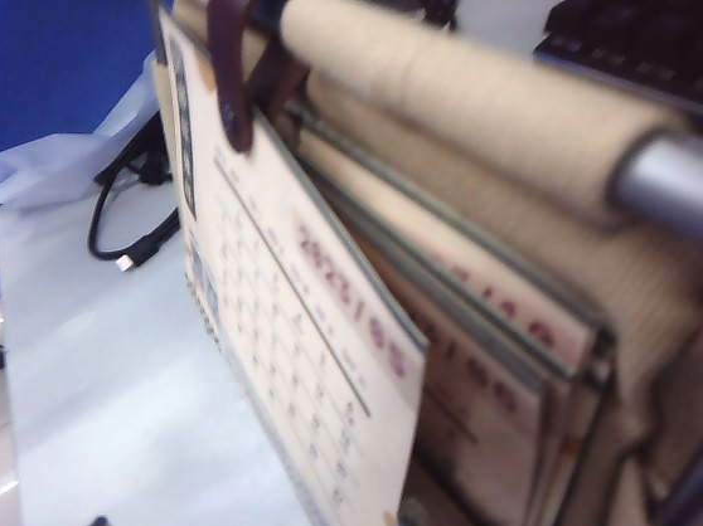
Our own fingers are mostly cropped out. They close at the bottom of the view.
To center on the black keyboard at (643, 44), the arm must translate right.
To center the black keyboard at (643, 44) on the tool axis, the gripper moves 14.1 cm right and 4.9 cm up.
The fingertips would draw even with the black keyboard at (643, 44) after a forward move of 19.3 cm.
